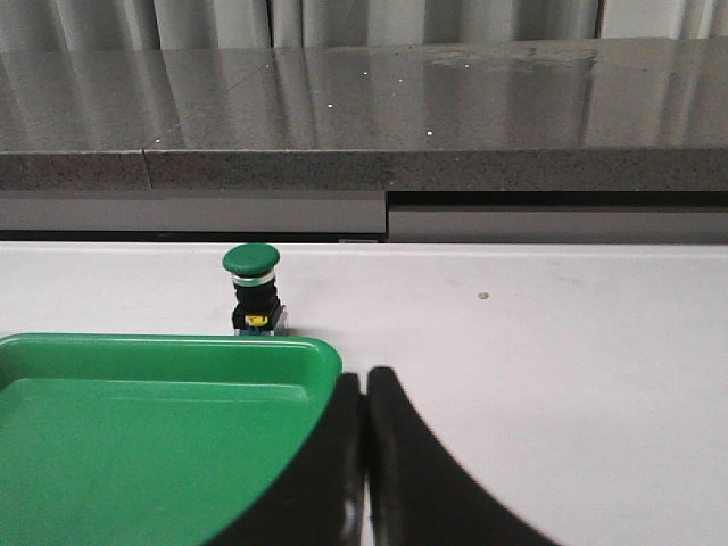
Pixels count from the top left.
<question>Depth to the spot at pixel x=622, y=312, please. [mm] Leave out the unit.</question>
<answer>438</answer>
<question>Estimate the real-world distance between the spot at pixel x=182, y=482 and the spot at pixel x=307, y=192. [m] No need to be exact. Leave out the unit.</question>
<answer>0.29</answer>
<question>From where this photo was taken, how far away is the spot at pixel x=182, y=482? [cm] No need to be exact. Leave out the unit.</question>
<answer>31</answer>
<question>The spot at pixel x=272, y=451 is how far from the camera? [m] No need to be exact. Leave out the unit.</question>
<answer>0.33</answer>
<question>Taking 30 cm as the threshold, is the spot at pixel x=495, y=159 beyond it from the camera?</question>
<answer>Yes</answer>
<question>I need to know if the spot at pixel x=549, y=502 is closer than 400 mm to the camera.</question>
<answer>Yes</answer>
